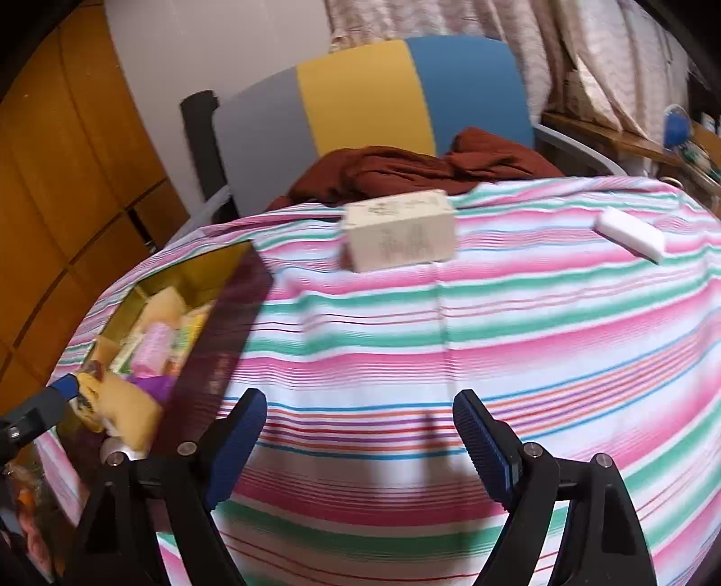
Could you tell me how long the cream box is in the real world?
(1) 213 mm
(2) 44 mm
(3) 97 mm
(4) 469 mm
(3)
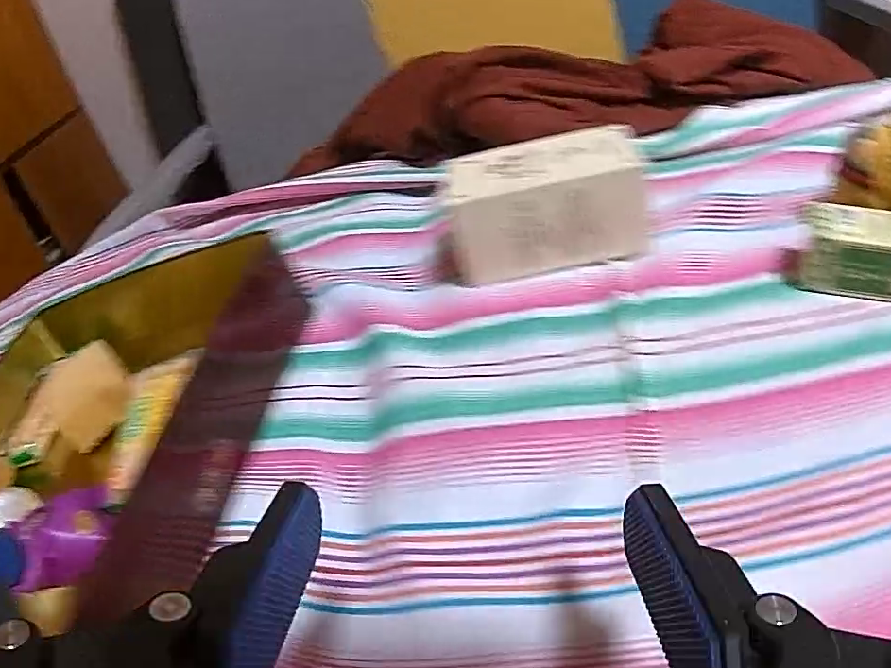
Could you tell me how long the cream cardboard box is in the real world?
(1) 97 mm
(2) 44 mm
(1)
